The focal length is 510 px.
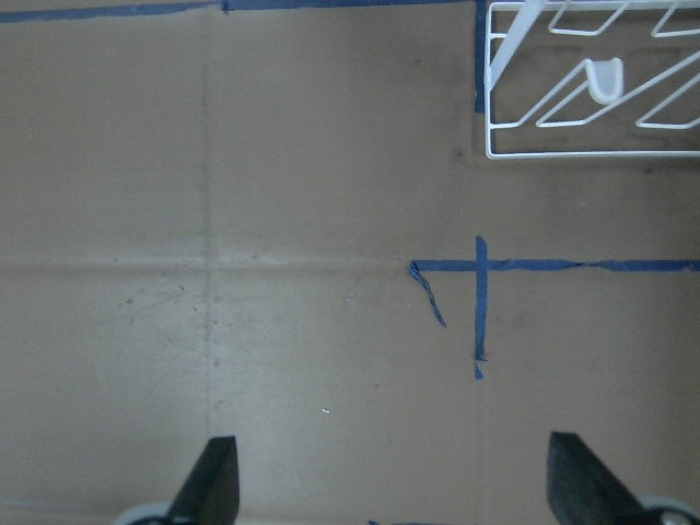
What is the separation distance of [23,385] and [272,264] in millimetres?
276

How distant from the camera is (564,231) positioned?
448mm

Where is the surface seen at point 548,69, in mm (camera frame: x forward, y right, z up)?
(446, 170, 168)

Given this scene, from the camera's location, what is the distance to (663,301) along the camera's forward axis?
44.3 centimetres

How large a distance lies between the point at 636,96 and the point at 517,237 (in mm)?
159

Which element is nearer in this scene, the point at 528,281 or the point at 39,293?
the point at 528,281

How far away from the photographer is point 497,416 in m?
0.457

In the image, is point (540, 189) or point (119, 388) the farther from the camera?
point (119, 388)

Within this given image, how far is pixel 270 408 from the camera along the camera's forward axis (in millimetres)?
474

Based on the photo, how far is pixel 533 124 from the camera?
0.448 metres

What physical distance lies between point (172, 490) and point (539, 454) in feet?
1.133

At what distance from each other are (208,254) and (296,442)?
0.194 m

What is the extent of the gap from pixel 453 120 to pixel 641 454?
1.118ft

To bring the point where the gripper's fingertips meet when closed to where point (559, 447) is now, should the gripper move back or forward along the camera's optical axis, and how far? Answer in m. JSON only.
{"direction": "back", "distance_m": 0.022}

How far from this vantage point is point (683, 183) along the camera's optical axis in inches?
17.29

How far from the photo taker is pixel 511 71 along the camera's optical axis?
449 millimetres

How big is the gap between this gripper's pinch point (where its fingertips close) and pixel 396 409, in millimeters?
315

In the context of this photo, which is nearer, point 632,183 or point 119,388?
point 632,183

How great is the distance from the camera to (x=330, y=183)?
1.523 feet

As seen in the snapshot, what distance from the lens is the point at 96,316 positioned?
0.485 metres

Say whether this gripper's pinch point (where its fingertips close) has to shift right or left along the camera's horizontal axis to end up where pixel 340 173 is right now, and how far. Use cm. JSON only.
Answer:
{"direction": "left", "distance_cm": 2.5}

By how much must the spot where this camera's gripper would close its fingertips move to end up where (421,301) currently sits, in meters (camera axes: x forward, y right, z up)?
(0.301, 0.049, 0.022)

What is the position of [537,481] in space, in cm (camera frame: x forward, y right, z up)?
(45.5, 16.4, -20.0)

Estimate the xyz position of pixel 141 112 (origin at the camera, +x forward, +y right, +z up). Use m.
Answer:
(0.476, -0.202, 0.139)

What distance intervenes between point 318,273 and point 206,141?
16.2 centimetres
